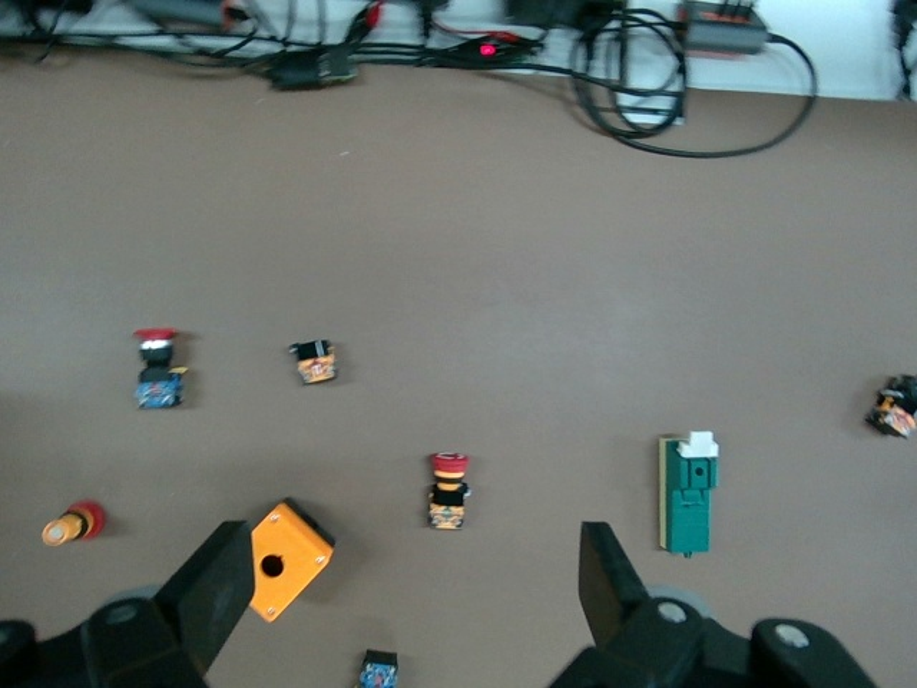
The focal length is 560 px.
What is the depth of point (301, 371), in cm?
55.7
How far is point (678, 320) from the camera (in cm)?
62.6
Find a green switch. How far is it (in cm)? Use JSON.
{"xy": [689, 473], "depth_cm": 57.3}
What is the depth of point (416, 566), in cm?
58.6
